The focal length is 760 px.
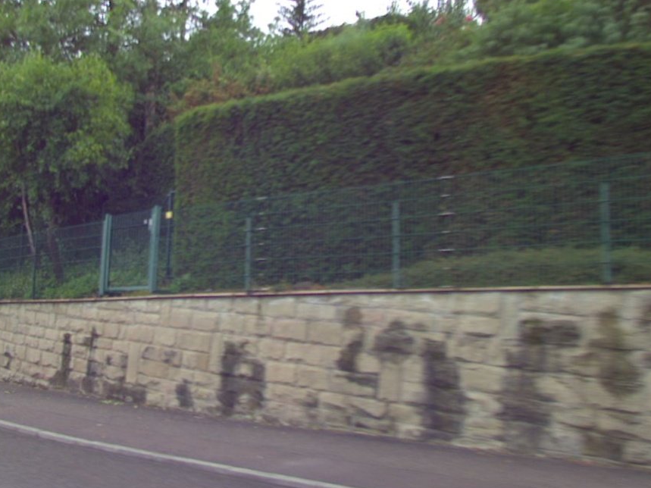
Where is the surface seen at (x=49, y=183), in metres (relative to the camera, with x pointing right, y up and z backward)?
(-5.10, 1.12, -13.45)

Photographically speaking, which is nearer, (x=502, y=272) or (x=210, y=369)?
(x=502, y=272)

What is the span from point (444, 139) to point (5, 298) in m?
10.3

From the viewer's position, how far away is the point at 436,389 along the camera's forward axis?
8.86 m

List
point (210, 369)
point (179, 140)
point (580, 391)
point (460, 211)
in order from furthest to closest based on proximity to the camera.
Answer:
1. point (179, 140)
2. point (210, 369)
3. point (460, 211)
4. point (580, 391)

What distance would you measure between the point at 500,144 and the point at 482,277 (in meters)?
1.53

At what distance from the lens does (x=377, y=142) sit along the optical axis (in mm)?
10058

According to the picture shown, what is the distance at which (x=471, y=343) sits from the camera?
8715 mm

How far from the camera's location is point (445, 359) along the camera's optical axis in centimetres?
878

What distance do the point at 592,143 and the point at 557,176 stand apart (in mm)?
465

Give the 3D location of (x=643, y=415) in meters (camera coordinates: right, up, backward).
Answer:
(2.98, -1.62, -7.96)

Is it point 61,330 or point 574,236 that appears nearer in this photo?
point 574,236

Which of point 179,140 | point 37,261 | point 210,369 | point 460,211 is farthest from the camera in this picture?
point 37,261

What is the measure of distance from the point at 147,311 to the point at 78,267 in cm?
443

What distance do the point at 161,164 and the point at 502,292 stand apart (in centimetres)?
849

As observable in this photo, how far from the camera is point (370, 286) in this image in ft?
31.8

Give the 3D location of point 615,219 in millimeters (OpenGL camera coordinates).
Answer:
(2859, 229, -8414)

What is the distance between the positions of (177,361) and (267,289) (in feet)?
5.55

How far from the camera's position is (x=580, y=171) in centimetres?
903

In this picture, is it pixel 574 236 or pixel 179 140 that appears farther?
pixel 179 140

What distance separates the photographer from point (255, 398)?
394 inches

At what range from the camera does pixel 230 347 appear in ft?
33.9

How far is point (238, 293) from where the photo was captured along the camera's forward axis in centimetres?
1032
